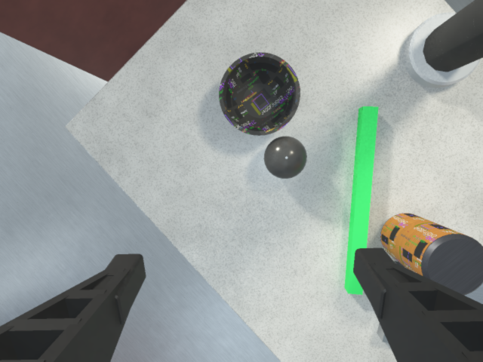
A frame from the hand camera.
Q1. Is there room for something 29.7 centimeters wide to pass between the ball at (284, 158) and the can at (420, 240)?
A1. no

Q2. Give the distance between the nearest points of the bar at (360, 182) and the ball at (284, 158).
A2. about 7.0 centimeters

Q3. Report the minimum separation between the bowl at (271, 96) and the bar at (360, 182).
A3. about 8.7 centimeters

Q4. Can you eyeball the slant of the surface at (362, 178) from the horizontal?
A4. about 0 deg

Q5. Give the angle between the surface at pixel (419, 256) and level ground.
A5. about 89 deg

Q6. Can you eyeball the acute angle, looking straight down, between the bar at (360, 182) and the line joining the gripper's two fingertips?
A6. about 86 deg

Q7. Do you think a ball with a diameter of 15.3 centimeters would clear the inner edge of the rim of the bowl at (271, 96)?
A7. no

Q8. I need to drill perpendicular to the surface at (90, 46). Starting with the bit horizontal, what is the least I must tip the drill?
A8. about 0 deg

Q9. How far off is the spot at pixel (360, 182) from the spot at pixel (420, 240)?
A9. about 10.7 centimeters

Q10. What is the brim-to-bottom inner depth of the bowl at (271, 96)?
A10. about 4.6 centimeters

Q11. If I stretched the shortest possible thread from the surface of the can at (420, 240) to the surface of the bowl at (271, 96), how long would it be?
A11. about 19.3 centimeters

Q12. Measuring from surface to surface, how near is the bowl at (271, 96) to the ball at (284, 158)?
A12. about 0.8 centimeters

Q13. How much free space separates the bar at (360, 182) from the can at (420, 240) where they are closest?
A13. about 2.3 centimeters

